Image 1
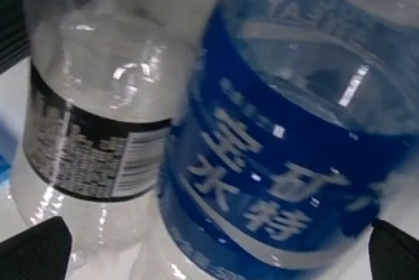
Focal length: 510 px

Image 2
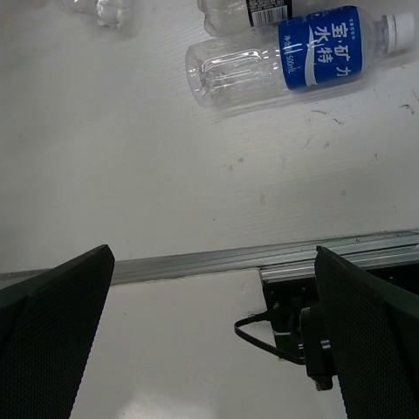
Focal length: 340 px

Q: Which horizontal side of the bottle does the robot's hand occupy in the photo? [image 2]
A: left
